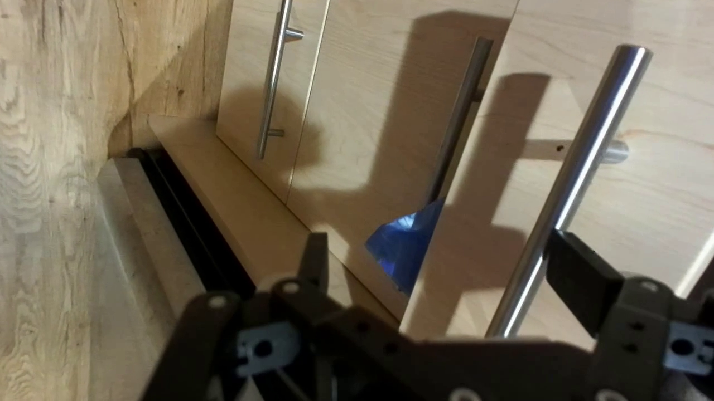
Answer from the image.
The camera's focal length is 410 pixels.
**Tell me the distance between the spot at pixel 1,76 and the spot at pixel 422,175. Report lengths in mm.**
667 millimetres

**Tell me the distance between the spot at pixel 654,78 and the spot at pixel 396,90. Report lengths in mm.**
233 millimetres

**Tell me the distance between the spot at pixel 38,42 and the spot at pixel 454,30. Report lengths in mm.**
645 millimetres

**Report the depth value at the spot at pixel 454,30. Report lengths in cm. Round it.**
32 centimetres

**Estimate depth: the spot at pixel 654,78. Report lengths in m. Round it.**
0.16 metres

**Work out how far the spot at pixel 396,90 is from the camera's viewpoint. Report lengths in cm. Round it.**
37 centimetres

